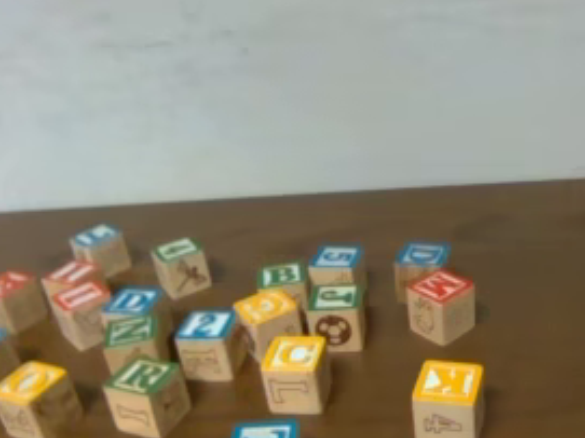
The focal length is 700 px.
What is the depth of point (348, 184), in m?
0.624
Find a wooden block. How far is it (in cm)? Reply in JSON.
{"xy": [445, 402], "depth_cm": 32.9}
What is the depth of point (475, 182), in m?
0.613
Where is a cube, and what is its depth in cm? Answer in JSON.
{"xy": [143, 391], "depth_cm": 35.6}
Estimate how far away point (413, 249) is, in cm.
45.7
